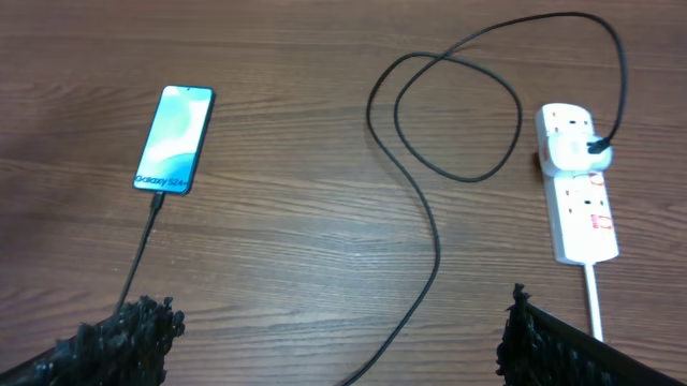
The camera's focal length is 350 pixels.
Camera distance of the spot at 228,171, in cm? 46.1 cm.
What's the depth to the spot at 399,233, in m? 0.431 m.
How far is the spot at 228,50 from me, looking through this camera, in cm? 52.4 cm.
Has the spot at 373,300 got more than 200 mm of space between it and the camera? Yes.
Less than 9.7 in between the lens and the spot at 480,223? No.
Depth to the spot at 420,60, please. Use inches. 20.2 in.
